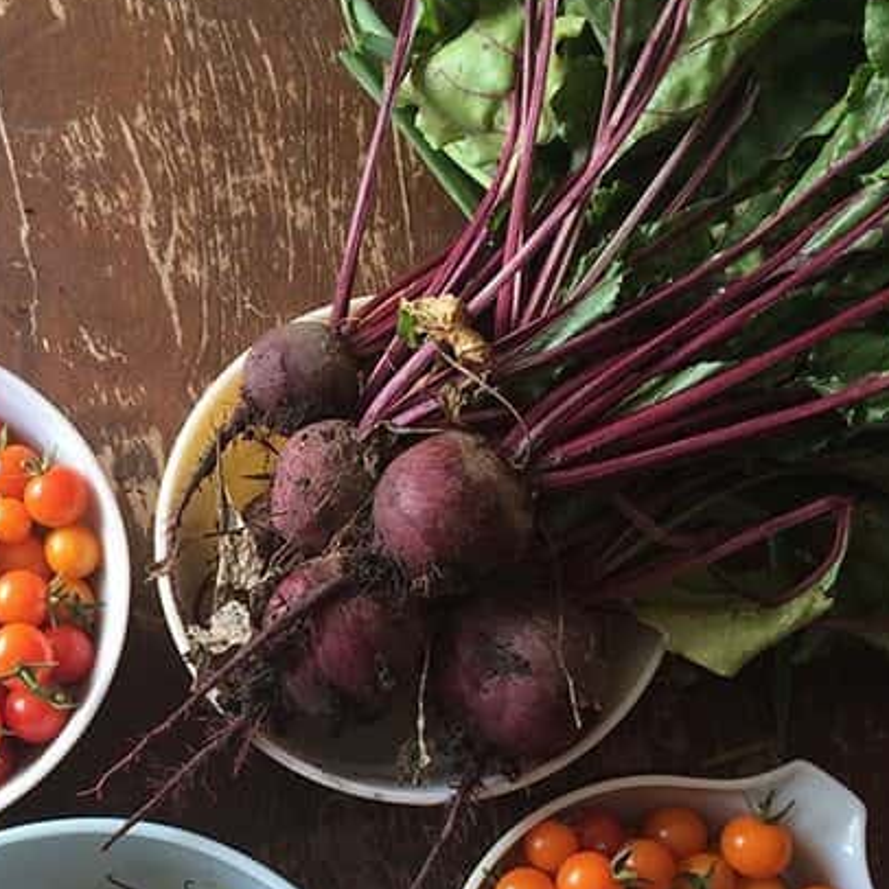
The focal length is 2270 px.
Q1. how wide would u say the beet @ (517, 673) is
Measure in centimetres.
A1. Something like 6.4 centimetres.

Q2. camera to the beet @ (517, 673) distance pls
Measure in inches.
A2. Roughly 33.3 inches.

